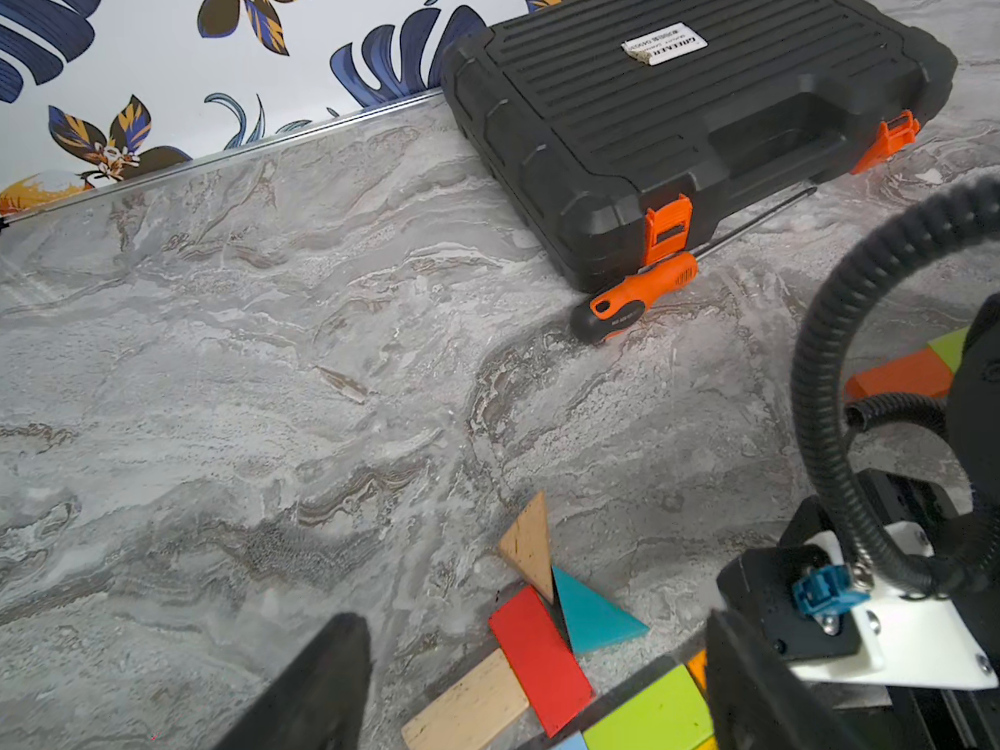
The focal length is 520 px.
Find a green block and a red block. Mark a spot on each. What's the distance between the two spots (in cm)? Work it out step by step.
Green block: pixel (658, 726), depth ≈ 25.2 cm
Red block: pixel (541, 658), depth ≈ 26.9 cm
Gap across the image ≈ 6.1 cm
Depth gap = 26.9 - 25.2 = 1.7 cm
Total distance = √(gap across the image² + depth gap²) = √(6.1² + 1.7²) = 6.3 cm
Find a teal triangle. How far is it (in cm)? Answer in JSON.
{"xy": [597, 623], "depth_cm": 27.2}
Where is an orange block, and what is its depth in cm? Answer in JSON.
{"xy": [920, 373], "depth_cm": 33.6}
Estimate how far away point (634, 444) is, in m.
0.339
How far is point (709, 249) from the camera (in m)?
0.411
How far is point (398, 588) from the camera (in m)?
0.304
